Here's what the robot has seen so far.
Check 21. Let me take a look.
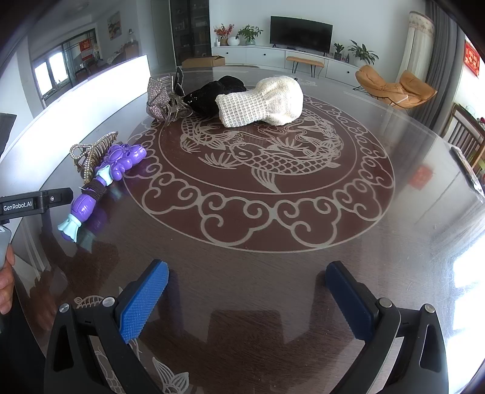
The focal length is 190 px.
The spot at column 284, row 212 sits 0.141m from the camera.
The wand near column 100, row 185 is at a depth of 0.142m.
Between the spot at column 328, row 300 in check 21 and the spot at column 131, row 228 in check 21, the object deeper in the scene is the spot at column 131, row 228 in check 21.
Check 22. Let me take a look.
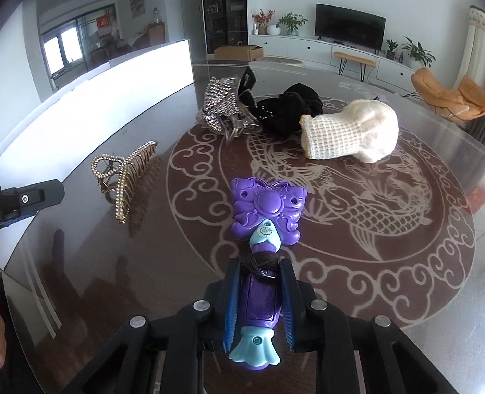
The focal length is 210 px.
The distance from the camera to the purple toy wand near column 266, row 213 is 0.133m.
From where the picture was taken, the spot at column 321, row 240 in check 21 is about 0.127m away.
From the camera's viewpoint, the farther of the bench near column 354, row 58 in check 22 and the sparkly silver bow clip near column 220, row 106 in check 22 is the bench.
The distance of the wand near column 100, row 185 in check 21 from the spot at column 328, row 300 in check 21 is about 0.216m.
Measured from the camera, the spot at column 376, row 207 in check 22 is 0.154m away.
